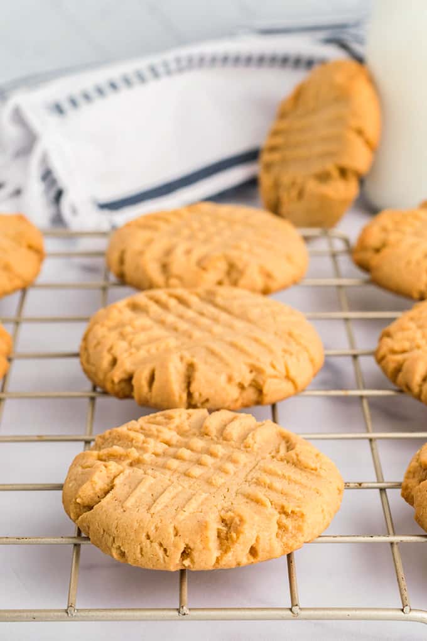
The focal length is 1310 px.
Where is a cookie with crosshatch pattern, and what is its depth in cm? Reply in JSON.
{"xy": [201, 490], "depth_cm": 31.7}
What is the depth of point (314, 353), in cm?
36.6
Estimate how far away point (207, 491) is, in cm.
31.7
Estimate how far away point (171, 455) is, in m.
0.33
